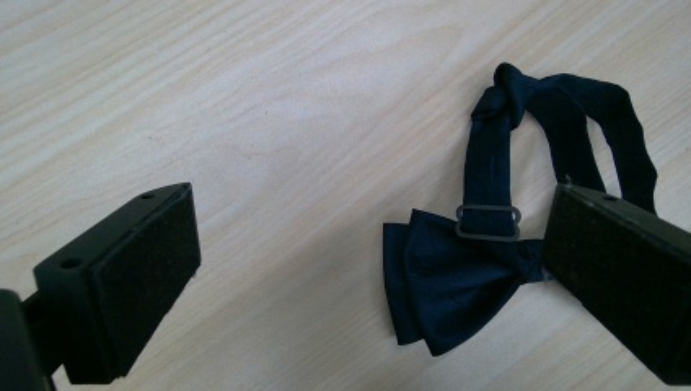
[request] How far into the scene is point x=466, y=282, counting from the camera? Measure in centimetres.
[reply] 14.0 cm
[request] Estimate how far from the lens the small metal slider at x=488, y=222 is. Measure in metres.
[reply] 0.133 m
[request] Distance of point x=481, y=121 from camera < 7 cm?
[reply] No
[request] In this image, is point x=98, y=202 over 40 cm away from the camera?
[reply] No
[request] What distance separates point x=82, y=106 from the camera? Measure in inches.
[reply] 6.2 in
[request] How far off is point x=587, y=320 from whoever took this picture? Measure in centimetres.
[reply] 15.0 cm
